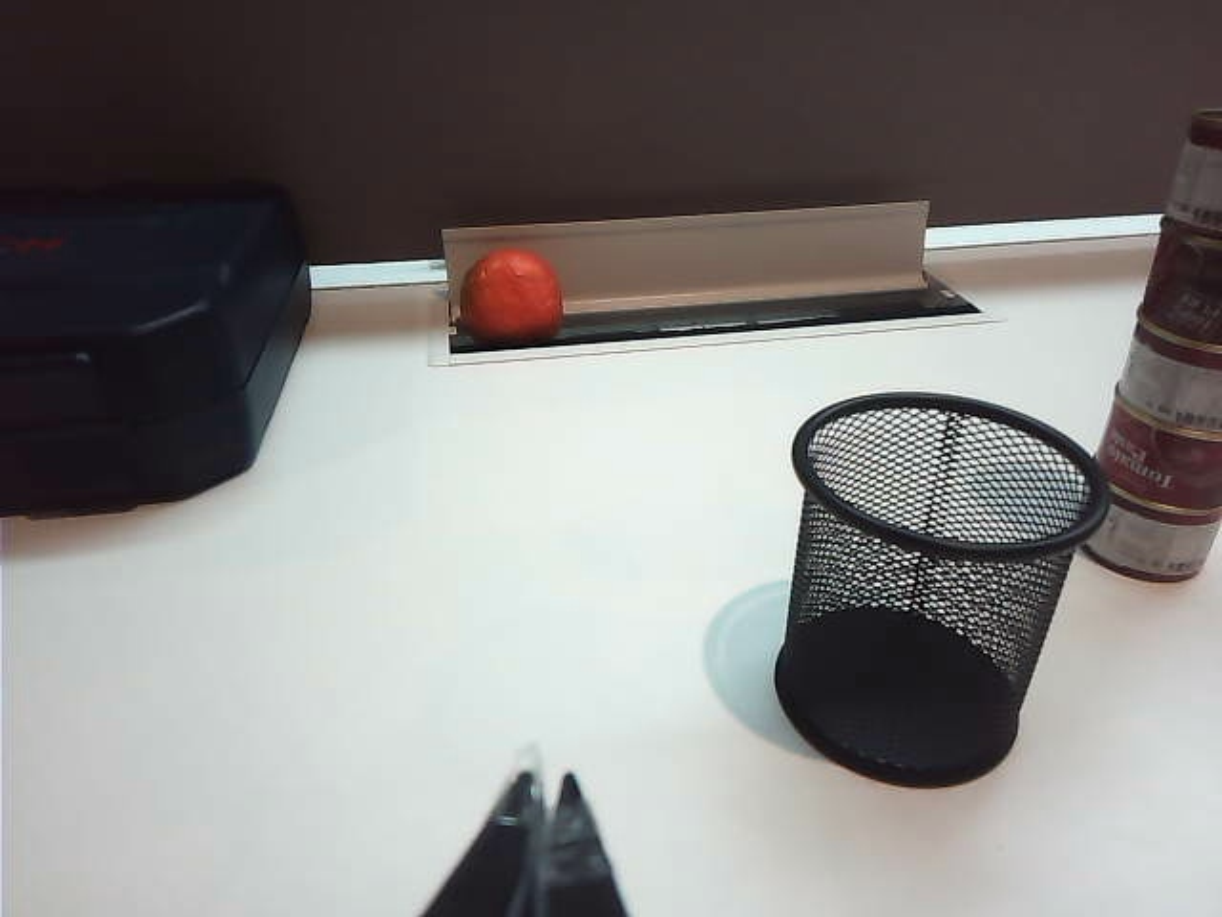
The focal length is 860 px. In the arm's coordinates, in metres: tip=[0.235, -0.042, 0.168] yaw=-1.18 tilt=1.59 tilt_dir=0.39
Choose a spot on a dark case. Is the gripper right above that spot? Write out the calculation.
Dark case: pixel (134, 337)
Spot straight below the gripper: below the picture
Gap right in the picture ≈ -0.211 m
Gap up in the picture ≈ 0.294 m
Picture right, in the arm's axes = (cos(yaw), sin(yaw)) = (cos(-1.18), sin(-1.18)) = (0.381, -0.925)
Picture up, in the arm's axes = (-sin(yaw), cos(yaw)) = (0.925, 0.381)
Move = gap right × picture right + gap up × picture up = -0.211 × (0.381, -0.925) + 0.294 × (0.925, 0.381) = (0.192, 0.307) m
New position = tip + move = (0.235, -0.042) + (0.192, 0.307) = (0.427, 0.265) m
Length of the move = √(0.192² + 0.307²) = 0.362 m
Lined up (within 0.02 m)? 0.362 ≥ 0.02, so no
